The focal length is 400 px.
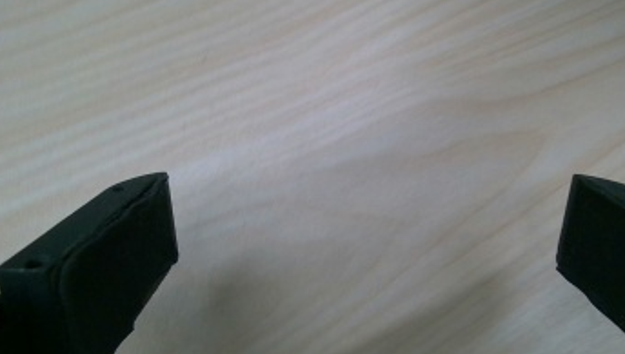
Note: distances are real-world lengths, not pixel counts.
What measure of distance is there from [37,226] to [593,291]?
146mm

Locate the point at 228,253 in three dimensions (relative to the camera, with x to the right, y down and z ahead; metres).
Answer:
(-0.024, 0.022, 0.116)

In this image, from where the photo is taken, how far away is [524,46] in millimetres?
138

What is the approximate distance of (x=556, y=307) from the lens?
0.104 meters

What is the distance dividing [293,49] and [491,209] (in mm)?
86

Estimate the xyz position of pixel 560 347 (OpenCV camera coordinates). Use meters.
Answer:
(0.065, 0.045, 0.101)

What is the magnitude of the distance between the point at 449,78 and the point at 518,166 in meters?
0.038

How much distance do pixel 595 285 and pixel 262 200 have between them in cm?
8.5

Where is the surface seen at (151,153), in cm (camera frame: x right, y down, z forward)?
(-5.2, -0.8, 12.9)

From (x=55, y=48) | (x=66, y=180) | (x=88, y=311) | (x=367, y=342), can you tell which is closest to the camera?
(x=88, y=311)

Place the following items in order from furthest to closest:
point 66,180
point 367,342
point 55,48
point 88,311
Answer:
point 55,48 > point 66,180 > point 367,342 > point 88,311

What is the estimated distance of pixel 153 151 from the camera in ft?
0.425

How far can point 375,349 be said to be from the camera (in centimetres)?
10.4

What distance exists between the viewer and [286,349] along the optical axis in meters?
0.105

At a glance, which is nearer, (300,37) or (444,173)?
(444,173)

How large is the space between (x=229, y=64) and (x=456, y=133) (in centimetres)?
8.2

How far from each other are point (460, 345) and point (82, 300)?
8.8 centimetres

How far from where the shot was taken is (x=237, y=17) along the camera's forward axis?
14.9cm

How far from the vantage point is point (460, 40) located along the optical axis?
0.140m

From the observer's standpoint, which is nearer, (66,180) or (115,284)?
(115,284)

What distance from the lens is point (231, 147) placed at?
128 mm

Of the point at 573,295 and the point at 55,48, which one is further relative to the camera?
the point at 55,48

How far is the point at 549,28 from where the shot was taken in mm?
140
